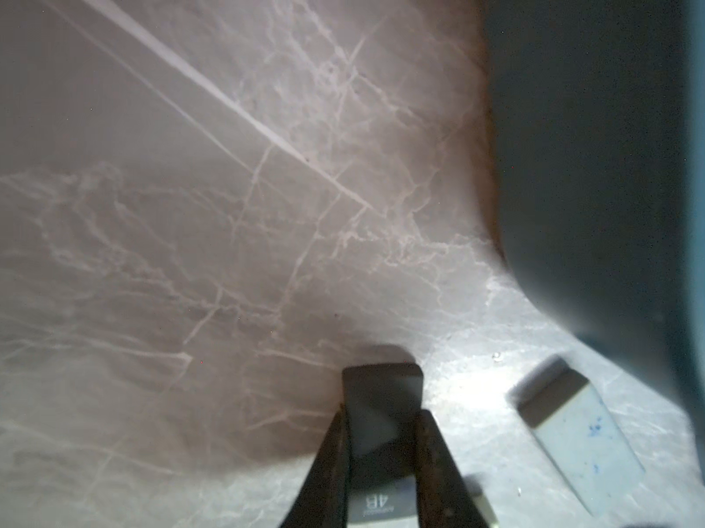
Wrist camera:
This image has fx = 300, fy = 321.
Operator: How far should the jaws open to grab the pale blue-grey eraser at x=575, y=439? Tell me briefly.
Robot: Maybe 25 mm.
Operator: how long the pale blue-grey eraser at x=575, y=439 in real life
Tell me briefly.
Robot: Roughly 45 mm at its longest.
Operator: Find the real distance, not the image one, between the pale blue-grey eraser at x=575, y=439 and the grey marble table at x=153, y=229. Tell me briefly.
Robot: They're about 145 mm apart.
